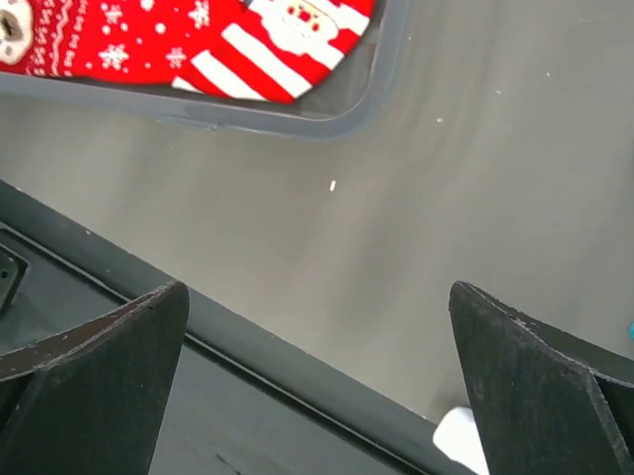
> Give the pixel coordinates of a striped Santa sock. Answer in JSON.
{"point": [290, 32]}
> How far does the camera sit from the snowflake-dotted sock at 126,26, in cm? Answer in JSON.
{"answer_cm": 35.1}
